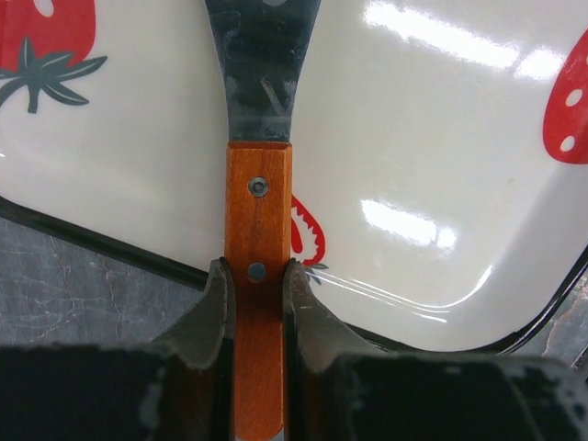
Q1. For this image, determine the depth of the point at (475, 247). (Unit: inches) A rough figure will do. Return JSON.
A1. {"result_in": 7}

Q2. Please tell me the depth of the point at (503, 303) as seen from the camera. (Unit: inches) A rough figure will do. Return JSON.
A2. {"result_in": 7}

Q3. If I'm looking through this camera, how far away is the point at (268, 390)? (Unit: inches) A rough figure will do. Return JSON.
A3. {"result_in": 6}

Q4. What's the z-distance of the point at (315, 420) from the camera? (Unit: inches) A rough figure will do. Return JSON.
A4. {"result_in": 2}

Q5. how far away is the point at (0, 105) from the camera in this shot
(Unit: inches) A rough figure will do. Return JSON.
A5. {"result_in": 6}

